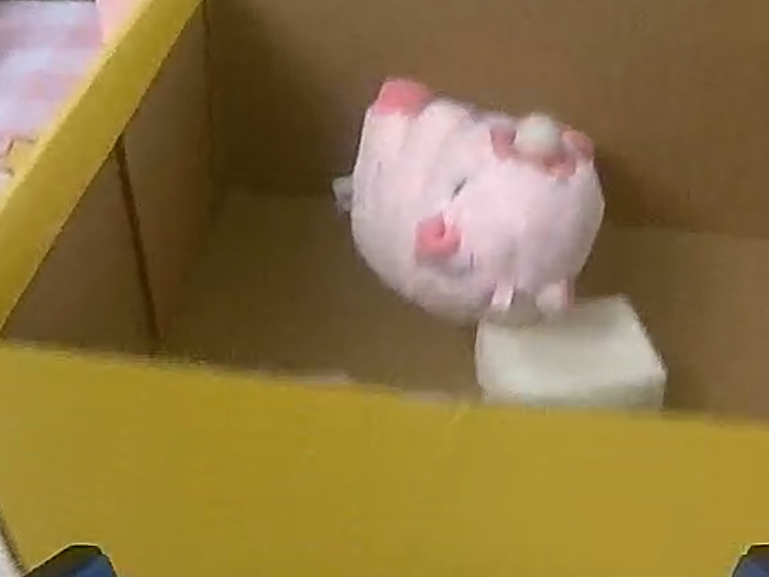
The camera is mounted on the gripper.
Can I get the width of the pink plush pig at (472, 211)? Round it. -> Approximately 0.07 metres.
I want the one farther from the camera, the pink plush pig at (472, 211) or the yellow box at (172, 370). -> The pink plush pig.
